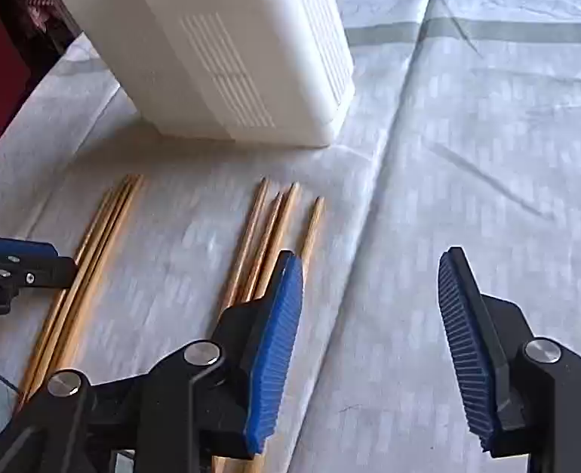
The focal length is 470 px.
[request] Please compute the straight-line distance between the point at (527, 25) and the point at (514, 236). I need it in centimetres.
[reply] 15.9
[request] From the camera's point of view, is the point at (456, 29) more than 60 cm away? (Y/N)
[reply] N.
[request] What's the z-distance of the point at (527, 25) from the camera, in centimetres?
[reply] 25.0
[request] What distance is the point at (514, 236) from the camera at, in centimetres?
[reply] 19.0
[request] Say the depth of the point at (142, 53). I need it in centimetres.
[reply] 22.9
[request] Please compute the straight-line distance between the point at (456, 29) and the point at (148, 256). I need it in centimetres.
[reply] 23.9
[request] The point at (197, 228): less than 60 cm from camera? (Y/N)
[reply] Y.
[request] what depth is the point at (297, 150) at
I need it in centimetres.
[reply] 25.9
